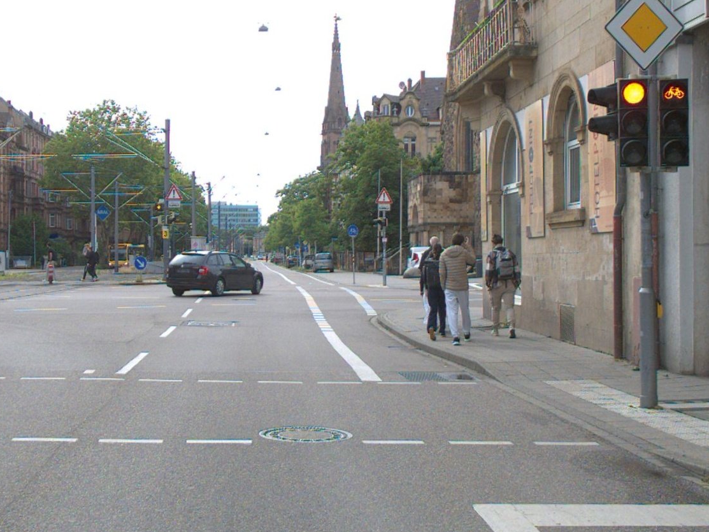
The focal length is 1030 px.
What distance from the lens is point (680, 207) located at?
1269 centimetres

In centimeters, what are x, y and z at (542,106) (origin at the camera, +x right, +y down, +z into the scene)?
(316, -257, 1758)

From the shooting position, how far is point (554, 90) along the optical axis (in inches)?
660

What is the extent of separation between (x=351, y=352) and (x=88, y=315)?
9864 millimetres

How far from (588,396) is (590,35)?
20.2 feet

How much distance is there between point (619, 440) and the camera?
337 inches

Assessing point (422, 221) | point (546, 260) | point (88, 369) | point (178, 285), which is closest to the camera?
point (88, 369)

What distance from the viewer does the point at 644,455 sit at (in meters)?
7.80

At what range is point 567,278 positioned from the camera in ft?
53.7

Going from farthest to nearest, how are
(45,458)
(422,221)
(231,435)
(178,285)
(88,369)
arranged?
(422,221) > (178,285) > (88,369) > (231,435) > (45,458)

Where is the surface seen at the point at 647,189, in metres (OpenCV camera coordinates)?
(3.65, -0.92, 13.18)

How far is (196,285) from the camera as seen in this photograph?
32.9m

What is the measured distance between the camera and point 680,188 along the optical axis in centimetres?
1271

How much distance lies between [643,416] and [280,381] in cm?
422

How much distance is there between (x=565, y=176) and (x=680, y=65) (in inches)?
177

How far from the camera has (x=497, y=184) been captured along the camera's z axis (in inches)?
841

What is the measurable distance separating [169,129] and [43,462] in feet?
144

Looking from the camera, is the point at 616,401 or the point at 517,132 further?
the point at 517,132

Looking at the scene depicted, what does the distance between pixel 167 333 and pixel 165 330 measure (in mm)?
825

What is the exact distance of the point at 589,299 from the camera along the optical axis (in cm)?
1538

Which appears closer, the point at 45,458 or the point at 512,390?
the point at 45,458

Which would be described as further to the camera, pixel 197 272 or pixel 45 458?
pixel 197 272

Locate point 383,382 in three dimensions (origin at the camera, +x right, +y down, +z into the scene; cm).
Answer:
(34, 131, 1224)
